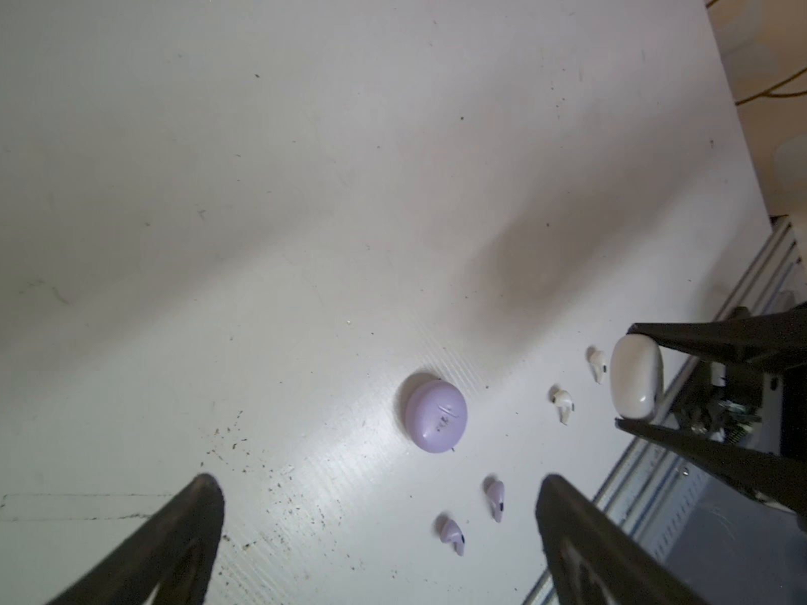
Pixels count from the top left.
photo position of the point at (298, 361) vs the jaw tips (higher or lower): higher
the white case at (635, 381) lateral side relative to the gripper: right
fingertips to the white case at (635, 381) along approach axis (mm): 87
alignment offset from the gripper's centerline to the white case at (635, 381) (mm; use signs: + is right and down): [144, 34]
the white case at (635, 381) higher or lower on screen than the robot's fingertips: higher
